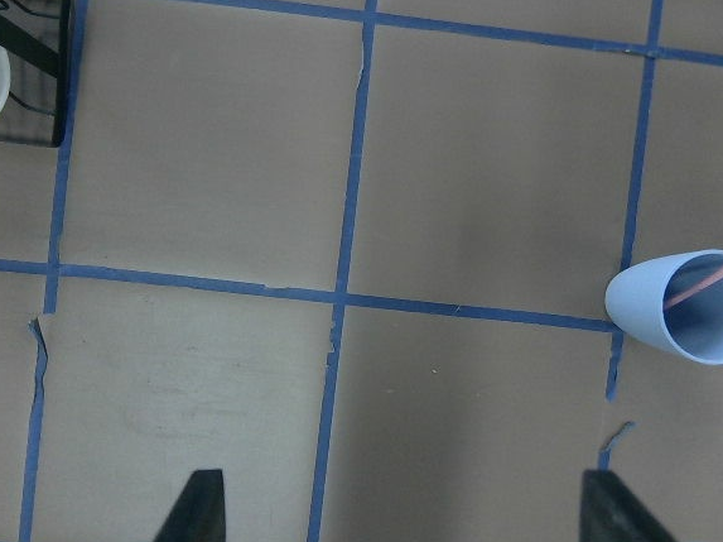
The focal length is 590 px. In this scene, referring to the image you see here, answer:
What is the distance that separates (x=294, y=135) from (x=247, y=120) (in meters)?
0.041

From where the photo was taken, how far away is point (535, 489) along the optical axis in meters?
0.503

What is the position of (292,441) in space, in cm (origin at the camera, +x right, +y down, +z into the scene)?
(-5.9, 14.5, 49.5)

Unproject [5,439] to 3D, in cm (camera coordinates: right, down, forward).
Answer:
(-29.9, 14.1, 48.5)

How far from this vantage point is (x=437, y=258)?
49.9 centimetres

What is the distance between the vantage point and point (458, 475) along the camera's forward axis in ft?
1.642

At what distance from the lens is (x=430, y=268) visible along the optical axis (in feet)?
1.636

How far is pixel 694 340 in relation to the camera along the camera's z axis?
45.2 cm

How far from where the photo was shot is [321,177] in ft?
1.623

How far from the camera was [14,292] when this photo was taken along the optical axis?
1.590 ft

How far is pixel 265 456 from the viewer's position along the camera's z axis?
49.4 cm

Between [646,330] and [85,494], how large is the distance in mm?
467

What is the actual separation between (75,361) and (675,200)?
52.9cm

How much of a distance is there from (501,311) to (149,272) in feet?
0.983

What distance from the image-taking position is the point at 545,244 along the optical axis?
1.649ft

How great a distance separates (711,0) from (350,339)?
426mm

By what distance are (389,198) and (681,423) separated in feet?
1.045

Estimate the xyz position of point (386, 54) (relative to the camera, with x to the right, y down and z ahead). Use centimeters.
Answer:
(2.1, -18.2, 49.6)
